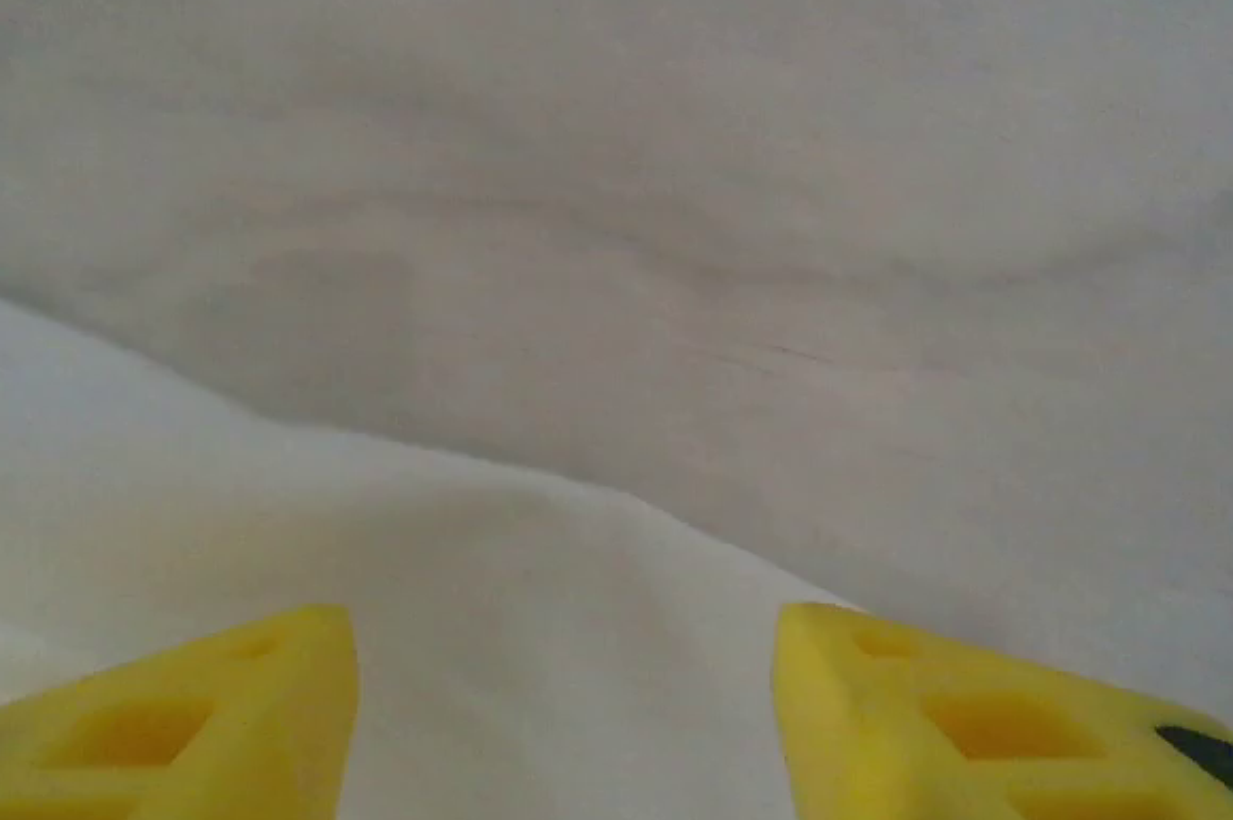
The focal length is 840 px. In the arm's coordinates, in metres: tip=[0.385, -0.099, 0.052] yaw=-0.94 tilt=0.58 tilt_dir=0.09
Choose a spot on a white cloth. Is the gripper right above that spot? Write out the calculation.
White cloth: pixel (419, 608)
Going straight down, the gripper lands at: (494, 580)
Offset right in the image ≈ -0.012 m
Offset up in the image ≈ -0.004 m
Image right, in the arm's axes = (cos(yaw), sin(yaw)) = (cos(-0.94), sin(-0.94)) = (0.590, -0.808)
Image up, in the arm's axes = (-sin(yaw), cos(yaw)) = (0.808, 0.590)
Move = offset right · image right + offset up · image up = -0.012 · (0.590, -0.808) + (-0.004) · (0.808, 0.590) = (-0.010, 0.007) m
Goal = tip + move = (0.385, -0.099) + (-0.010, 0.007) = (0.375, -0.092) m
Distance to move = √((-0.010)² + 0.007²) = 0.012 m
Lined up (within 0.02 m)? 0.012 < 0.02, so yes
